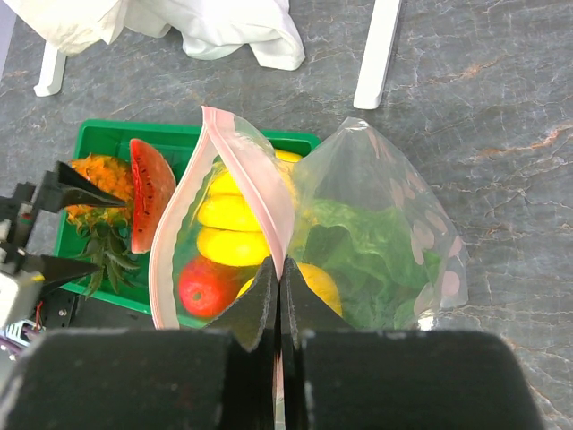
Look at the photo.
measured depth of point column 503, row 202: 37.9 cm.
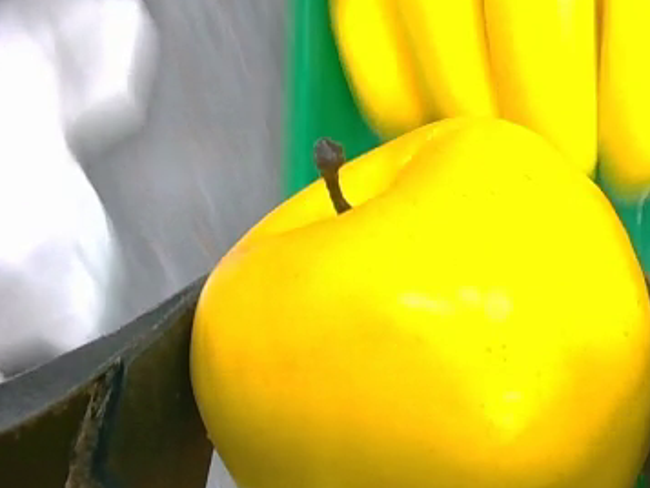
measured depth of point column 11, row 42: 36.3 cm.
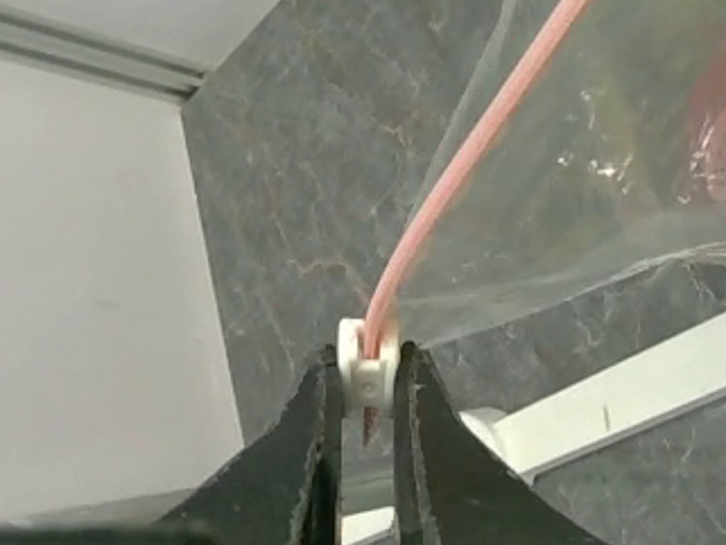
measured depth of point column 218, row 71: 71.9 cm.
